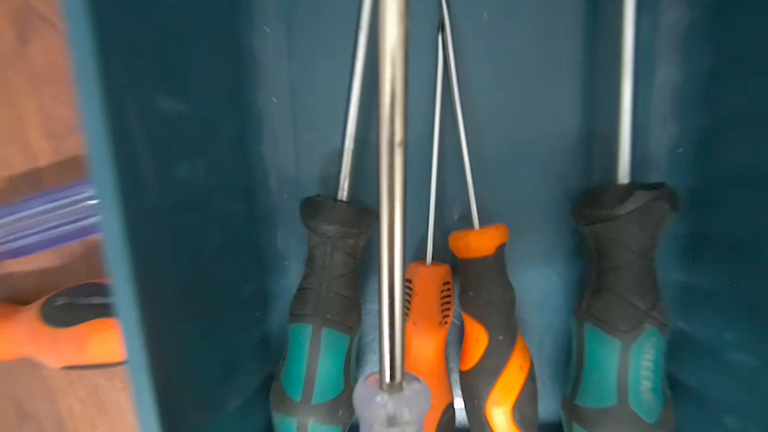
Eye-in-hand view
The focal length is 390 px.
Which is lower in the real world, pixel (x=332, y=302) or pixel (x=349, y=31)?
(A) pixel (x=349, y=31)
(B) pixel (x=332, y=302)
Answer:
A
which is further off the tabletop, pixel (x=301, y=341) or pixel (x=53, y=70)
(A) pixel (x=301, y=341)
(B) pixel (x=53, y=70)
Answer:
A
